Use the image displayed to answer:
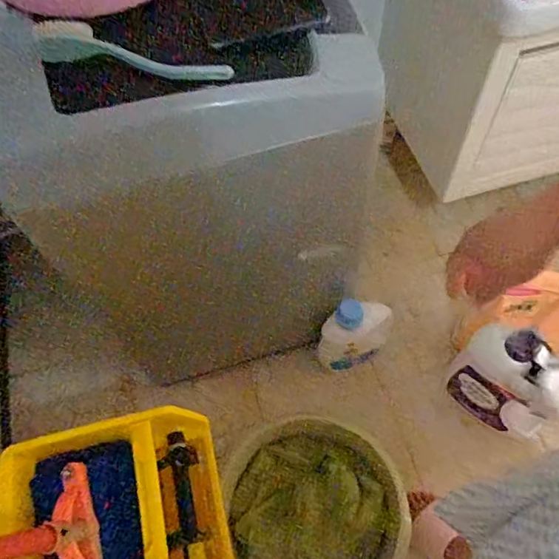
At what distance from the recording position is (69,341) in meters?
1.208

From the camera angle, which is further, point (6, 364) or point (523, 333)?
point (6, 364)

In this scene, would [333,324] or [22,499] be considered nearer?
[22,499]

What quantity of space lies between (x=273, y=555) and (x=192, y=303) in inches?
22.80

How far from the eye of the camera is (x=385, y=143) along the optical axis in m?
1.250

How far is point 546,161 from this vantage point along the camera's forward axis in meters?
1.277

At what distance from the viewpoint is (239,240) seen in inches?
49.10

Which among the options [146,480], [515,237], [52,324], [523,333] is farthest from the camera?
[515,237]

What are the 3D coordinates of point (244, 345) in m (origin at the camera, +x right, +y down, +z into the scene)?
(-0.087, 0.164, 1.301)

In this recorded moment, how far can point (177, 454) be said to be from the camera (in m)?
0.783

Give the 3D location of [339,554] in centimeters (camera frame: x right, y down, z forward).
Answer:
(11.9, 54.8, 104.6)

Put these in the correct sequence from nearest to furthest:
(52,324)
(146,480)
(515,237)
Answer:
(146,480)
(52,324)
(515,237)

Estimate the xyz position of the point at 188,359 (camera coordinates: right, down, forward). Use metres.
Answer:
(-0.224, 0.197, 1.287)

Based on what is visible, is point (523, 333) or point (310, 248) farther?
point (310, 248)

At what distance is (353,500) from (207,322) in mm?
521

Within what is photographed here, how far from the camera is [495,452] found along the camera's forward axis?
3.981ft

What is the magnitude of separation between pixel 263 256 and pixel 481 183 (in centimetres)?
59.3

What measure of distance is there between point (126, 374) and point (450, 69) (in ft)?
3.238

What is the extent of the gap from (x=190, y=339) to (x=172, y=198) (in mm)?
343

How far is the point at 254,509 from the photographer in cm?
106.5

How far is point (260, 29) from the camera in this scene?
0.702 metres

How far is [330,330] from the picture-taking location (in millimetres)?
1276

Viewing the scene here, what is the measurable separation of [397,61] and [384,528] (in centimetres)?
101.8
